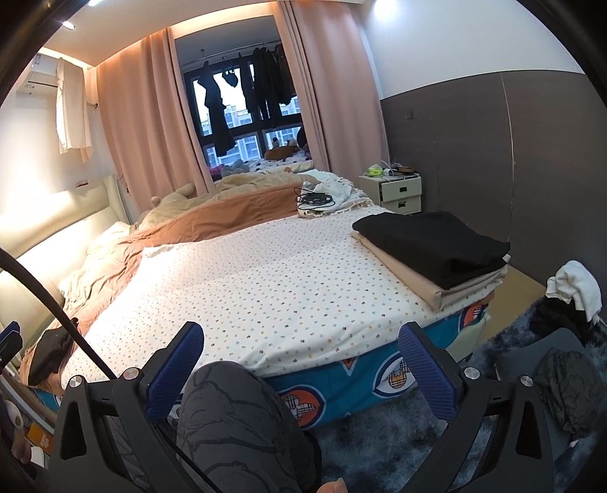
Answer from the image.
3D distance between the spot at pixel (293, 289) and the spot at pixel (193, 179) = 126.2 centimeters
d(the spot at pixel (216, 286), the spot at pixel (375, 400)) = 46.5 centimeters
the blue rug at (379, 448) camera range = 43.8 centimeters
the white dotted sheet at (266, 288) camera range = 52.3 centimeters
